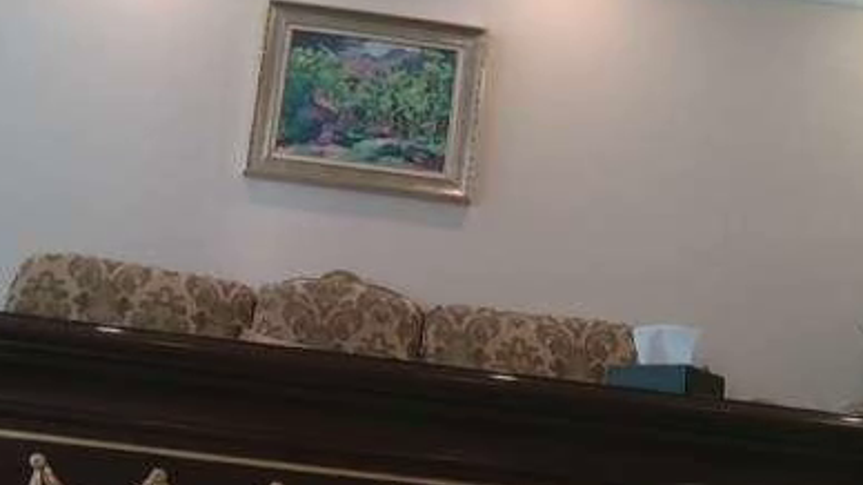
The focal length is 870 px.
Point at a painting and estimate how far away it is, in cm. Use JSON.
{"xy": [368, 101], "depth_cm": 309.9}
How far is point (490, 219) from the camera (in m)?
3.066
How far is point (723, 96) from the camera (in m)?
3.164
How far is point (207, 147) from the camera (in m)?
3.062
